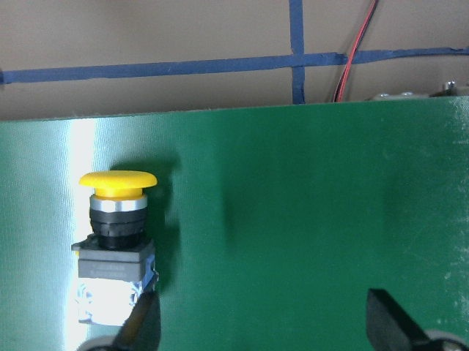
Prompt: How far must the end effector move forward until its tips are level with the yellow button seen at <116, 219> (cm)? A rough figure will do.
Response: About 2 cm.

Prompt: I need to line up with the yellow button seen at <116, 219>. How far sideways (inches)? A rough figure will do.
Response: Probably 3 in left.

